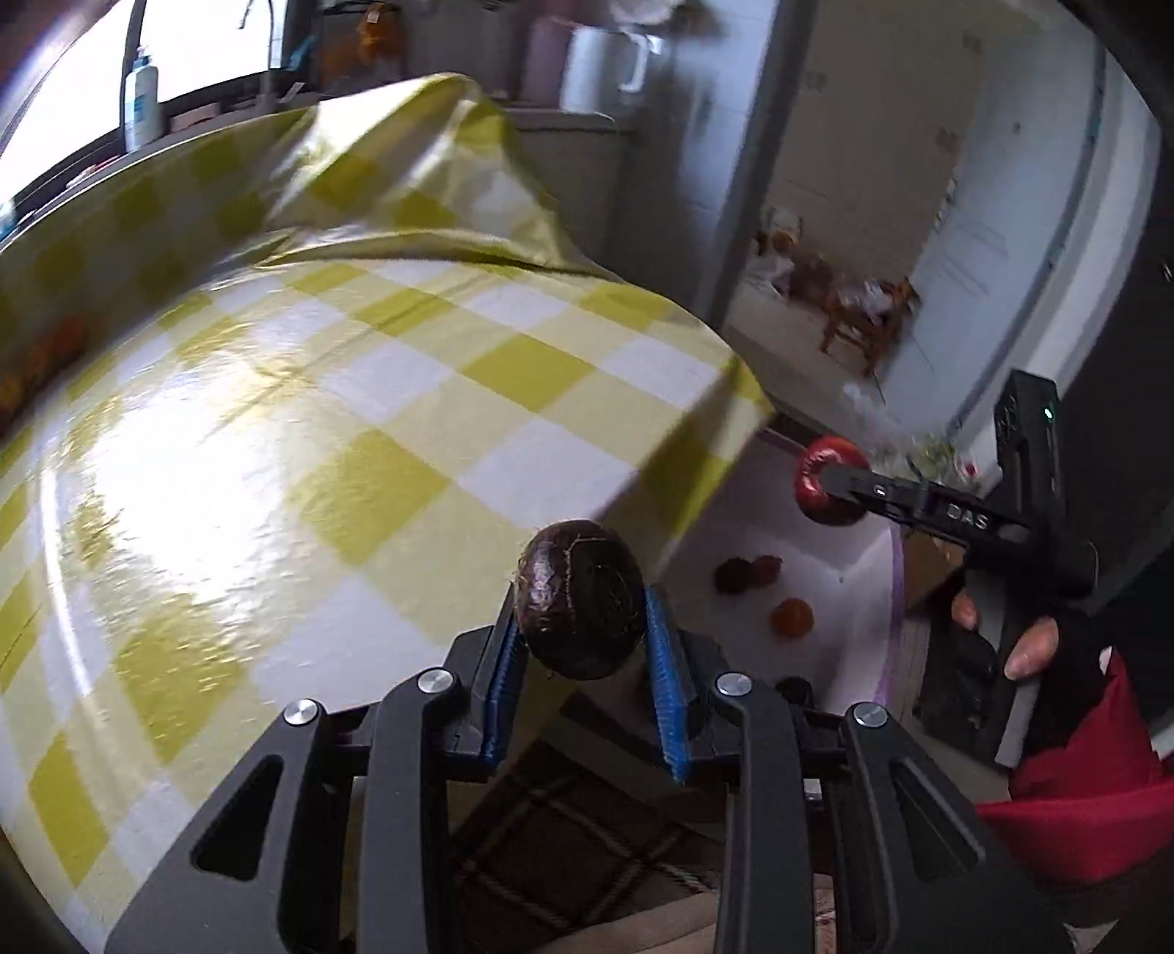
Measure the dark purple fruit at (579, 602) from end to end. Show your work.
Physical size ≈ 4.0 cm
Edge pixels: (574, 520), (584, 680)
Apparent size = √((584 - 574)² + (680 - 520)²) = 160 px
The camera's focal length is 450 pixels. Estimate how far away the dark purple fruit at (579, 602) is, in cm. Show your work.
Depth = focal length · physical size / apparent size = 450 · 4.0 / 160 = 11.2 cm
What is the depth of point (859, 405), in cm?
164.9
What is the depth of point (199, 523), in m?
0.144
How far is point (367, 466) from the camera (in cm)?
18.2
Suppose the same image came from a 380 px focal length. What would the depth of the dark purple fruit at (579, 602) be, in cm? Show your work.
Depth = focal length · physical size / apparent size = 380 · 4.0 / 160 = 9.5 cm
